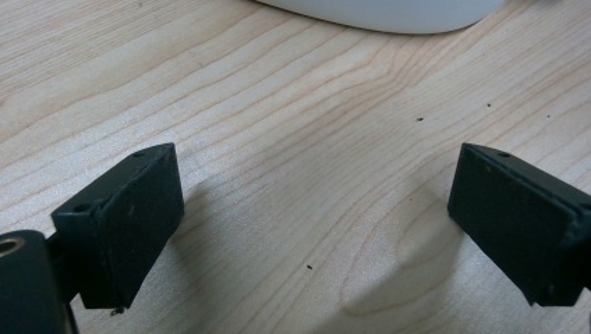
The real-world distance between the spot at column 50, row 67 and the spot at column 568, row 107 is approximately 205 millimeters.
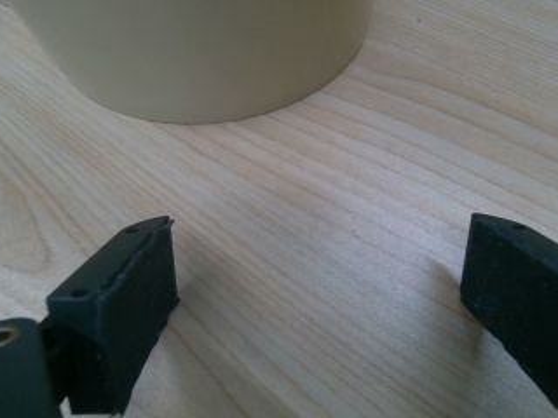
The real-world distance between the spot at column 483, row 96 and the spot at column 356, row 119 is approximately 49 millimeters.
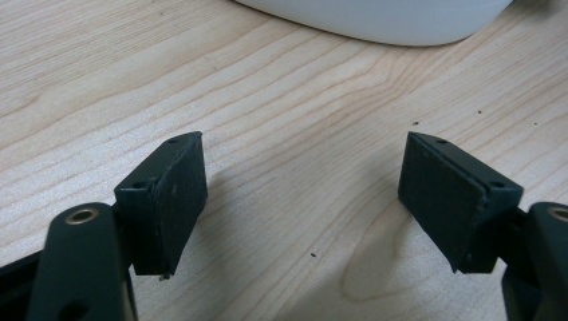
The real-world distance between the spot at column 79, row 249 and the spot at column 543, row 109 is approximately 169 millimeters.
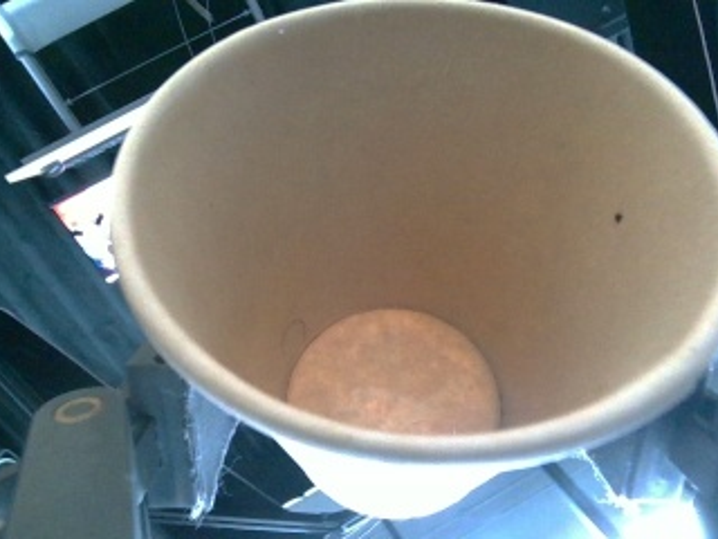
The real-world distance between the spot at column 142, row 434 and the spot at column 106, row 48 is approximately 2306 millimeters.
